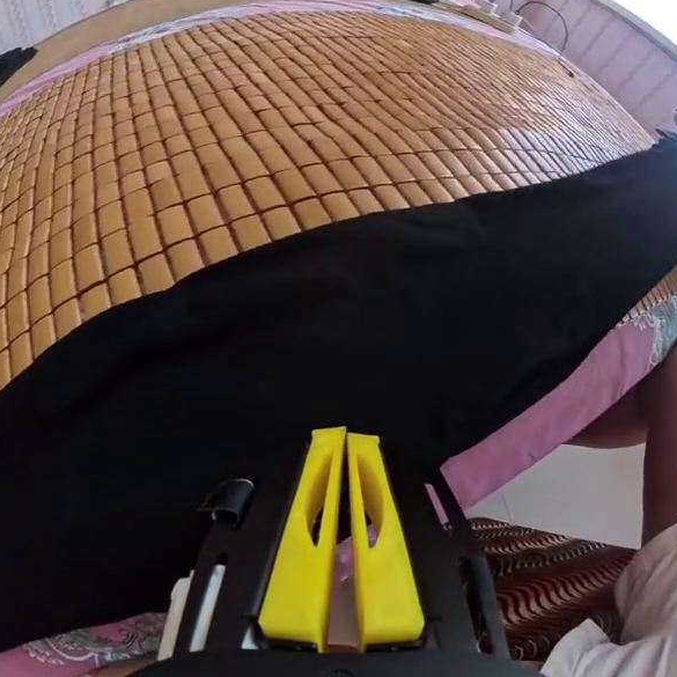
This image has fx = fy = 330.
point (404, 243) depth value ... 28.9 cm
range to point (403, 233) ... 29.4 cm
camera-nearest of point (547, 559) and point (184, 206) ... point (184, 206)
